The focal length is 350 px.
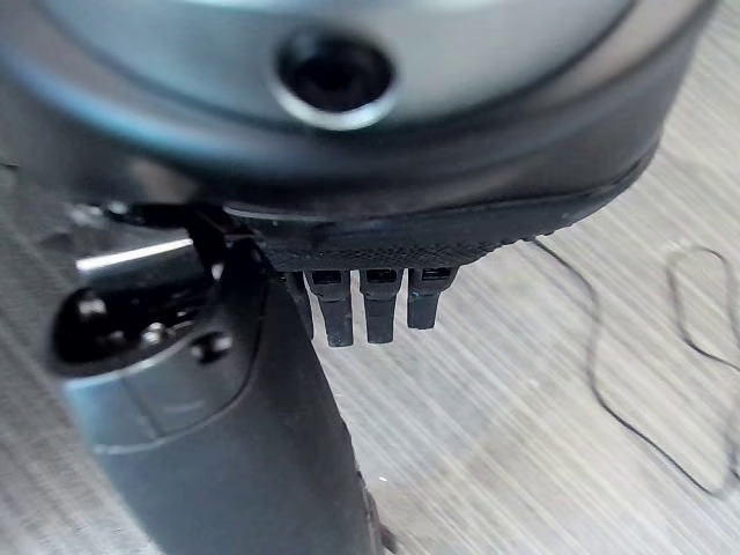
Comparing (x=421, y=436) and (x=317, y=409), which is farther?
(x=421, y=436)

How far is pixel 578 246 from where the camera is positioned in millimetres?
647

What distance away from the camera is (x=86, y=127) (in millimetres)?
47

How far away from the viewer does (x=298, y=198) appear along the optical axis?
5.8cm

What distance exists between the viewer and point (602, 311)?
0.629m

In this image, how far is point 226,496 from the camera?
7.0 centimetres

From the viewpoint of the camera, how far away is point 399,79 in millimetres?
49

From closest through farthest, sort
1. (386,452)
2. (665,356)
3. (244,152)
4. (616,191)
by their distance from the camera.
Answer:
(244,152), (616,191), (386,452), (665,356)

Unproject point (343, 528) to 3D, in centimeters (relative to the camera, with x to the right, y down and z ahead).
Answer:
(-0.8, 7.4, 10.8)

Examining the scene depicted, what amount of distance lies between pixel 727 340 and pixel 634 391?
0.230 meters

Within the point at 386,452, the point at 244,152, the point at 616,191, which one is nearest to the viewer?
the point at 244,152

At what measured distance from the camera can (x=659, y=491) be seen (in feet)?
1.861

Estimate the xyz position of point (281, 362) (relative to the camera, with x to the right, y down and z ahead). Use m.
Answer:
(-0.018, 0.015, 0.073)

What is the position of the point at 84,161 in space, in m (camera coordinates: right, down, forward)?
(-0.041, -0.019, 0.051)

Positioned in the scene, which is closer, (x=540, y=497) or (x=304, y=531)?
(x=304, y=531)

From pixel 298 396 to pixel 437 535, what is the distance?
57.4cm

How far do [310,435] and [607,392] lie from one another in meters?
0.677

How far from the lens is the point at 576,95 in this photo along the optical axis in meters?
0.052

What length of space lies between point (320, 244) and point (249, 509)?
0.197 feet

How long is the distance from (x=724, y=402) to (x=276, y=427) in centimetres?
86.5

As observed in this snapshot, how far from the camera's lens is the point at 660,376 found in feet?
2.012

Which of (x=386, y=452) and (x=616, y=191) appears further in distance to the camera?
(x=386, y=452)

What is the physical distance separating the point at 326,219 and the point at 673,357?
798mm
